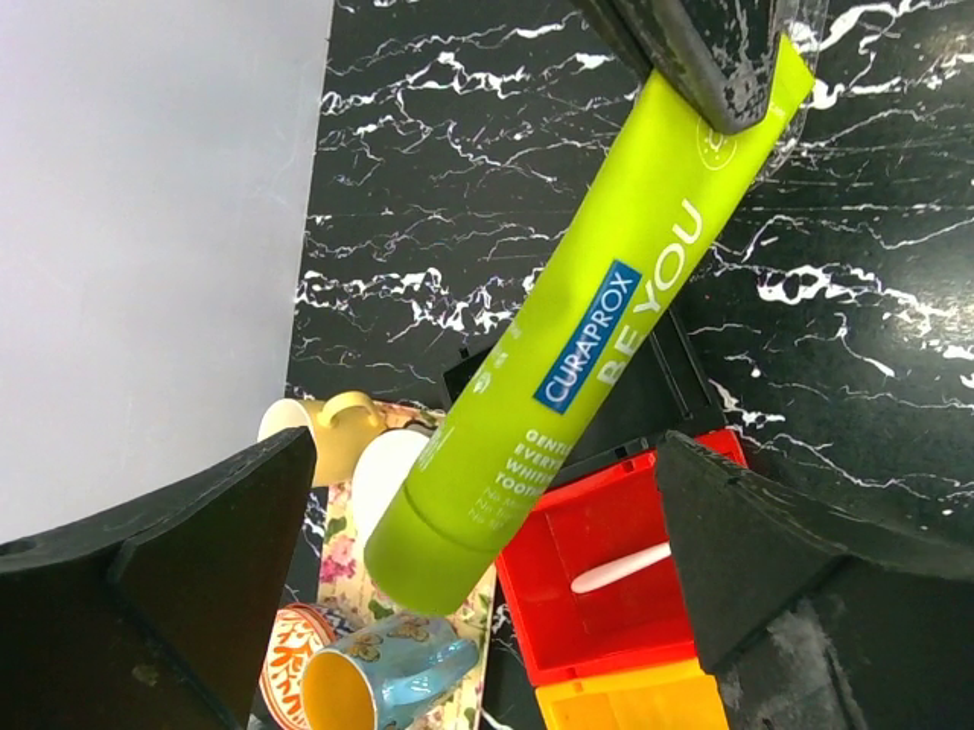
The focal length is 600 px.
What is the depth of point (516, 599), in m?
0.41
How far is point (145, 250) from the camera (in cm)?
55.3
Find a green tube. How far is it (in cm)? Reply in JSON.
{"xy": [671, 181], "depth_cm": 11.5}
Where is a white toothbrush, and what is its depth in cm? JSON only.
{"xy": [620, 569], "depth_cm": 42.7}
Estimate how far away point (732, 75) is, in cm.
10.6
